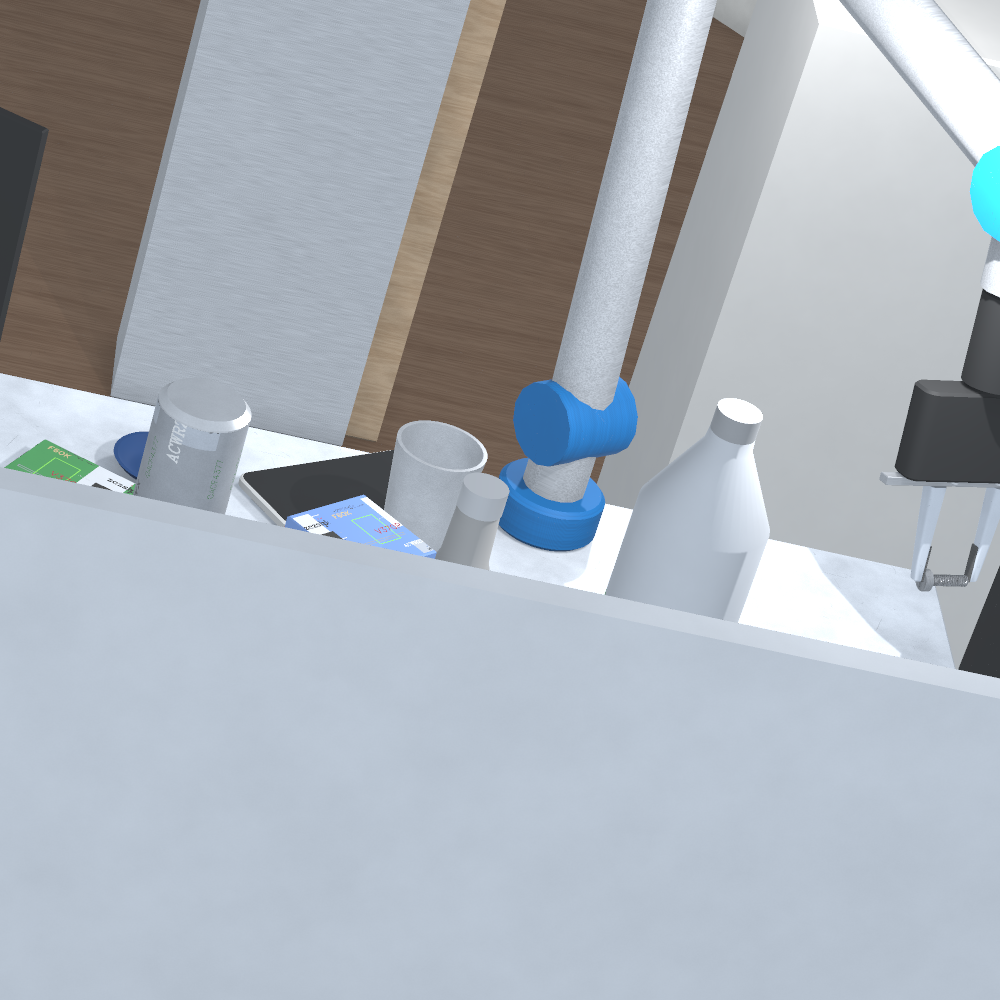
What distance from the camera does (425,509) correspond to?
2.635 meters

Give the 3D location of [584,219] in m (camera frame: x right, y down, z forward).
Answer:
(0.119, -0.396, 5.248)

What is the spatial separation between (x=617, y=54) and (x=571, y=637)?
3931 millimetres

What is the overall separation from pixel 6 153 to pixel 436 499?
0.536 m

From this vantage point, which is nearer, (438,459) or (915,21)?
(915,21)

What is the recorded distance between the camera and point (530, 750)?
1955mm

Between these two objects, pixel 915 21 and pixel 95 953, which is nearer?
pixel 95 953

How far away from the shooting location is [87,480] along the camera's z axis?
8.670 ft

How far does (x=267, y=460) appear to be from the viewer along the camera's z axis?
108.54 inches

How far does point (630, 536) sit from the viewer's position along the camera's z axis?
7.821 ft

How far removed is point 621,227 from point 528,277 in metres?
2.409

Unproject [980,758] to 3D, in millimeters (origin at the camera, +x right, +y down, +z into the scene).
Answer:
(254, 137, 1967)

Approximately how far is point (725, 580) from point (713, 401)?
4.028 ft

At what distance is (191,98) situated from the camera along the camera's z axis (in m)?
4.279

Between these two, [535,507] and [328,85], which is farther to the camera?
[328,85]

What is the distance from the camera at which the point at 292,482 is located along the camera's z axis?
107.23 inches

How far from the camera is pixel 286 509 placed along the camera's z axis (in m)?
2.690
